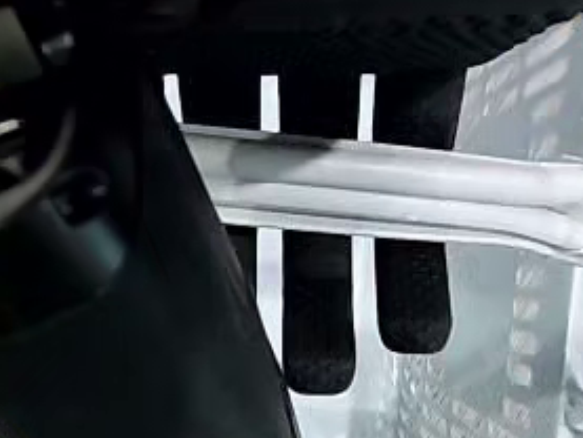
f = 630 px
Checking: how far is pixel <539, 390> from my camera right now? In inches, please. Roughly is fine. 10
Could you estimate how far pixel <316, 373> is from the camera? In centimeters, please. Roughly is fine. 13
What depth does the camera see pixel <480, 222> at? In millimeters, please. 120
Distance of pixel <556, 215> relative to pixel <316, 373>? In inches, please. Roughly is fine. 2
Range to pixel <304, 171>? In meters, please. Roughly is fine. 0.11
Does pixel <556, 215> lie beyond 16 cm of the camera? No.
